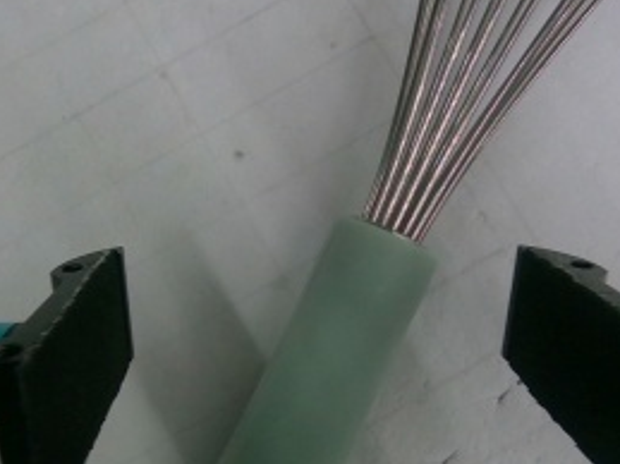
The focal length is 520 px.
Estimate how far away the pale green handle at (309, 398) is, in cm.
9.2
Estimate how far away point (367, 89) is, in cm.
11.9
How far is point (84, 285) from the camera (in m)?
0.078
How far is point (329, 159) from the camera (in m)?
0.118
